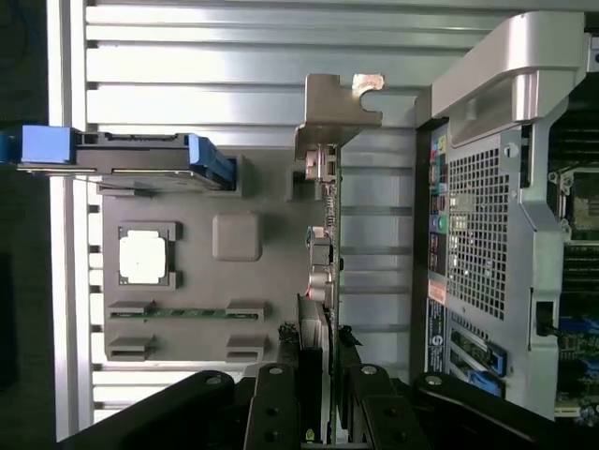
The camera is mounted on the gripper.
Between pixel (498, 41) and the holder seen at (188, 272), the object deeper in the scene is the holder seen at (188, 272).
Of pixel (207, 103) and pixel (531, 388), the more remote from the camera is pixel (207, 103).
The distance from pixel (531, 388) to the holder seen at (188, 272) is 11 in.
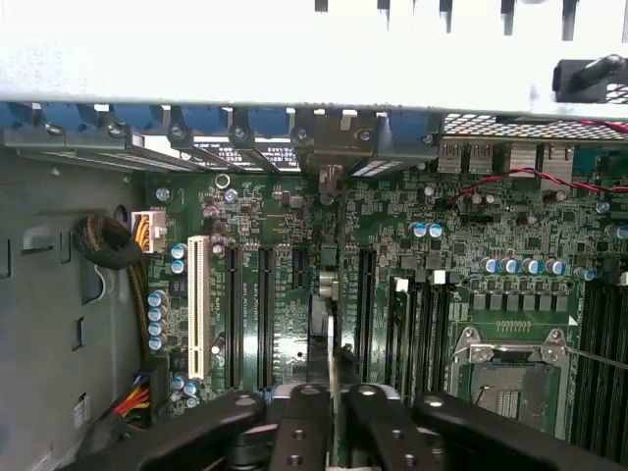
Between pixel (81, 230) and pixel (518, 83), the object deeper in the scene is pixel (81, 230).
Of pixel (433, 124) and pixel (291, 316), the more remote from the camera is pixel (291, 316).
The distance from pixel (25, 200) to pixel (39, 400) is 3 in.
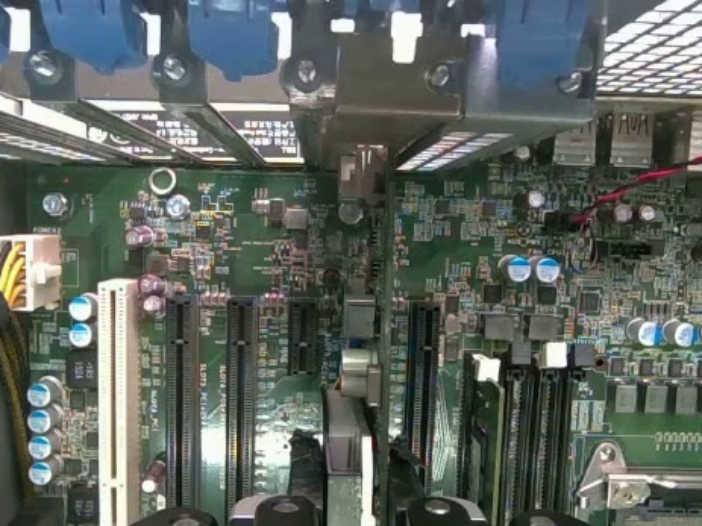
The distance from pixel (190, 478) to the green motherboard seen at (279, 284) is 3 in.
